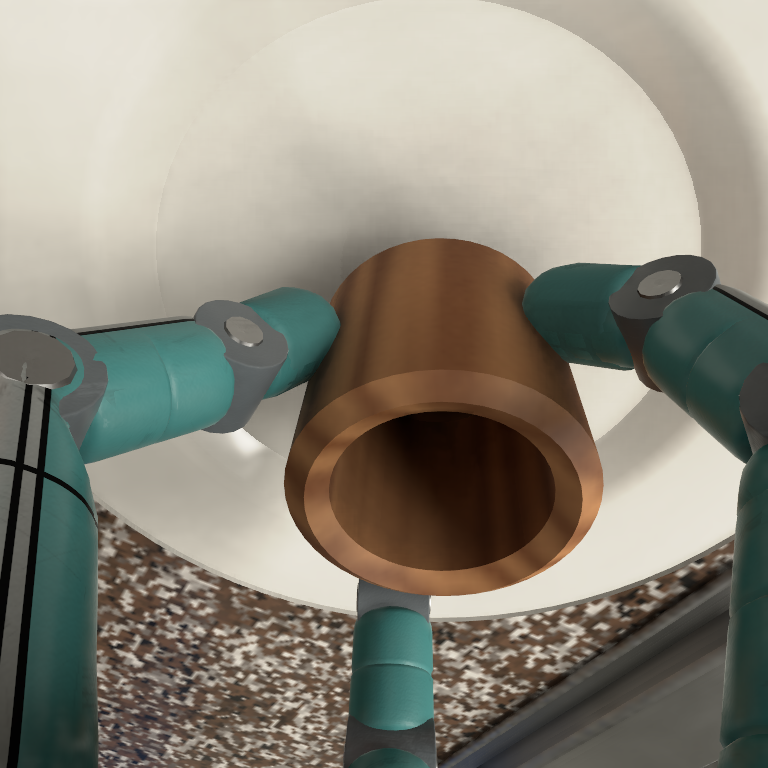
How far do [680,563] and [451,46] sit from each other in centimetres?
16.6

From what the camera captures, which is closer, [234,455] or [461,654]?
[234,455]

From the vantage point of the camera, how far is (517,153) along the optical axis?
14.4cm

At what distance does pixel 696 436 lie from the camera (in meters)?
0.17

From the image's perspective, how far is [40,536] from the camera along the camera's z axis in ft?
0.20

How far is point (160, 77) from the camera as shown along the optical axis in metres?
0.13

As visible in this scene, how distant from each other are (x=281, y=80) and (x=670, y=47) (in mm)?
80

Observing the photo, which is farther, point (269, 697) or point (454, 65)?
point (269, 697)

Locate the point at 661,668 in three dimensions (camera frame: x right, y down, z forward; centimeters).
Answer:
(10.8, 11.0, 24.5)

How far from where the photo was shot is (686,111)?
133mm

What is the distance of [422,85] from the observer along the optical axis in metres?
0.14

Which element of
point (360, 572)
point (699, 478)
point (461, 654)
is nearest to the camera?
point (360, 572)

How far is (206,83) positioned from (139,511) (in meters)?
0.13

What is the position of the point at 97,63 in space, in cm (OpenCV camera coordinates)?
(-5.9, -6.6, 12.9)

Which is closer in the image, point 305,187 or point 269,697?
point 305,187

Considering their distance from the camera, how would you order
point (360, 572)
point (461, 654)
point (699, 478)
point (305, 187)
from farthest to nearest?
point (461, 654) > point (699, 478) > point (305, 187) > point (360, 572)

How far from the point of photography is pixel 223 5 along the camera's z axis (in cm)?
12.4

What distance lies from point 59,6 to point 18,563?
0.12 meters

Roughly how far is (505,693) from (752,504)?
0.25 metres

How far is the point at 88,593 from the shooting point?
62 mm

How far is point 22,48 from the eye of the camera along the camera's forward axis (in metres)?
0.13

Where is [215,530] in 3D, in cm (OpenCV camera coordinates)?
(-5.6, 4.8, 20.8)

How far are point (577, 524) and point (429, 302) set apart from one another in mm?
47
